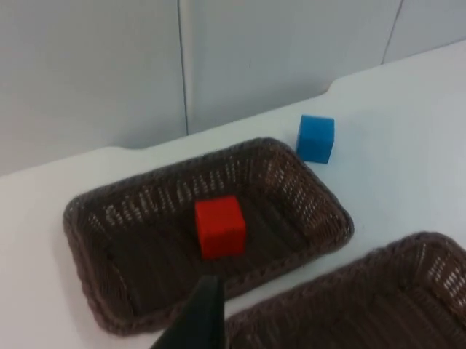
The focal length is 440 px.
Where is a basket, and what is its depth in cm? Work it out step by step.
Pixel: (129, 229)
Edge pixels: (81, 278), (316, 178)
Span in the image = √((316 − 81)² + (278 − 178)²) = 255 px
Real span ≈ 29.1 cm
Distance from the camera = focal length × real span ÷ span in the image = 440 × 29.1 ÷ 255 = 50.2 cm
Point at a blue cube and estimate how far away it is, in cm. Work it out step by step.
Pixel: (316, 136)
Edge pixels: (312, 161), (318, 117)
Span in the image = √((318 − 312)² + (161 − 117)²) = 44 px
Real span ≈ 6.5 cm
Distance from the camera = focal length × real span ÷ span in the image = 440 × 6.5 ÷ 44 = 65.0 cm
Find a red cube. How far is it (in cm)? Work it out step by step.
Pixel: (220, 223)
Edge pixels: (216, 198), (225, 255)
Span in the image = √((225 − 216)² + (255 − 198)²) = 58 px
Real span ≈ 6.7 cm
Distance from the camera = focal length × real span ÷ span in the image = 440 × 6.7 ÷ 58 = 50.8 cm
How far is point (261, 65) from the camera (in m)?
0.709
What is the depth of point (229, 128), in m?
0.715
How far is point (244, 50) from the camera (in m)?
0.672
